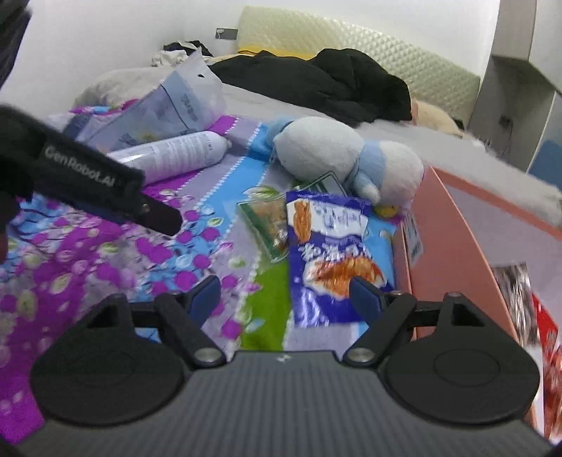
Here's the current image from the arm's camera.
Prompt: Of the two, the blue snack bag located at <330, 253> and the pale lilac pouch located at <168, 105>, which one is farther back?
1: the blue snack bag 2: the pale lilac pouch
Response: 2: the pale lilac pouch

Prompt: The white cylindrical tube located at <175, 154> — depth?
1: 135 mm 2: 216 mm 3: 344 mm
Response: 3: 344 mm

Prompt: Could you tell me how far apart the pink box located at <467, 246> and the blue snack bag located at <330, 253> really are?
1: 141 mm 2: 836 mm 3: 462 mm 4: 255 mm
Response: 1: 141 mm

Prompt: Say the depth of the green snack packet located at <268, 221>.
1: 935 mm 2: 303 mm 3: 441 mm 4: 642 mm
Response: 2: 303 mm

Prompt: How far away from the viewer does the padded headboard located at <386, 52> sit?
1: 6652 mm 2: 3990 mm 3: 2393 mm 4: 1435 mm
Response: 4: 1435 mm

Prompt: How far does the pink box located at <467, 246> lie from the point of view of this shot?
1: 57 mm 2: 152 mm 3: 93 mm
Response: 2: 152 mm

